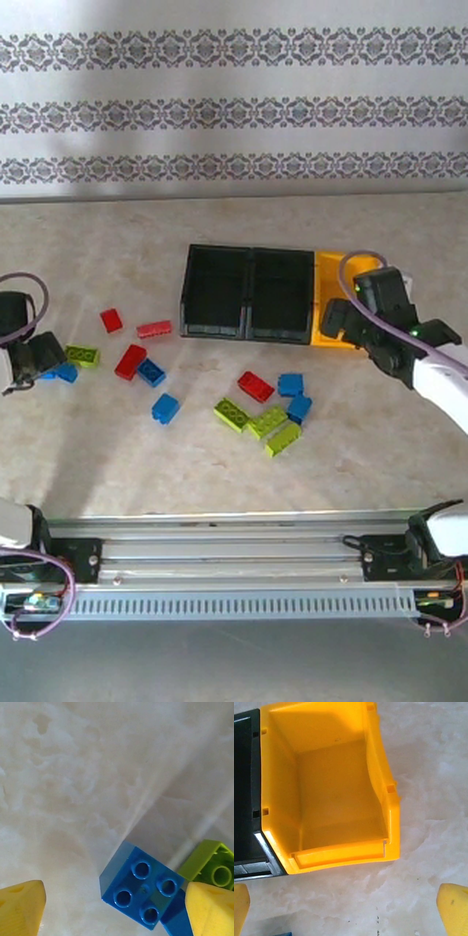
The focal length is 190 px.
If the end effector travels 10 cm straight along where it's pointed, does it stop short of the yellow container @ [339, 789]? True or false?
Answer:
True
